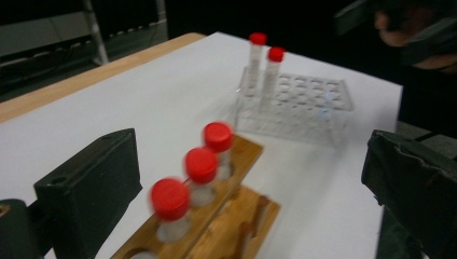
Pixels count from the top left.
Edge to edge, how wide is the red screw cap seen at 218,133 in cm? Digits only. 1.9
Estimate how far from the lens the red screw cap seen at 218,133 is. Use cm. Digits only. 15.8
